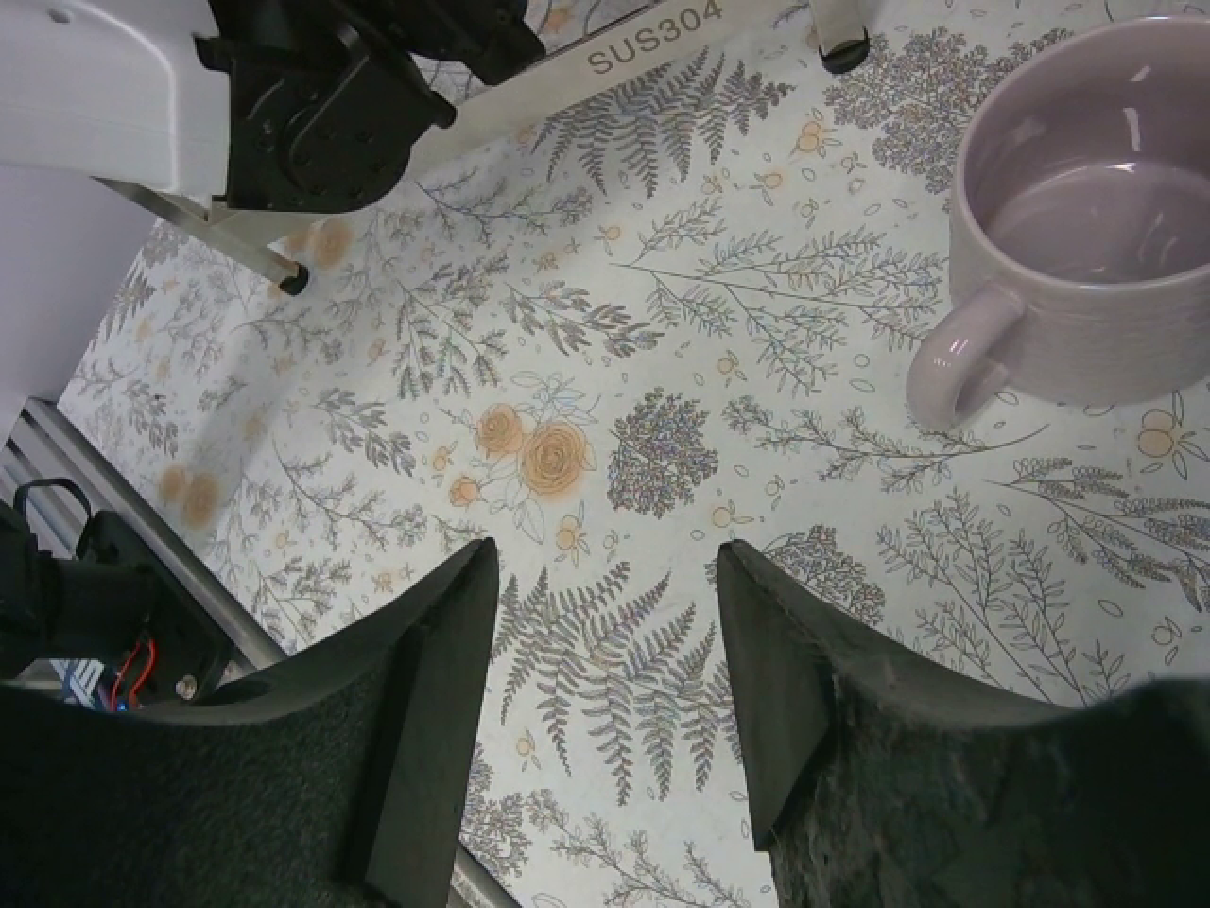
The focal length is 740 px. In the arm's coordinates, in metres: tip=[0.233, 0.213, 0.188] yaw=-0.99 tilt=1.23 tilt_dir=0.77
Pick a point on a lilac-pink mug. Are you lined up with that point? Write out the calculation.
Lilac-pink mug: pixel (1082, 178)
Going straight down, the gripper lands at: (823, 627)
Gap right in the image ≈ 0.119 m
Gap up in the image ≈ 0.163 m
Image right, in the arm's axes = (cos(yaw), sin(yaw)) = (cos(-0.99), sin(-0.99)) = (0.549, -0.836)
Image up, in the arm's axes = (-sin(yaw), cos(yaw)) = (0.836, 0.549)
Move = gap right × image right + gap up × image up = 0.119 × (0.549, -0.836) + 0.163 × (0.836, 0.549) = (0.202, -0.010) m
Goal = tip + move = (0.233, 0.213) + (0.202, -0.010) = (0.435, 0.203) m
Length of the move = √(0.202² + (-0.010)²) = 0.202 m
Lined up (within 0.02 m)? 0.202 ≥ 0.02, so no
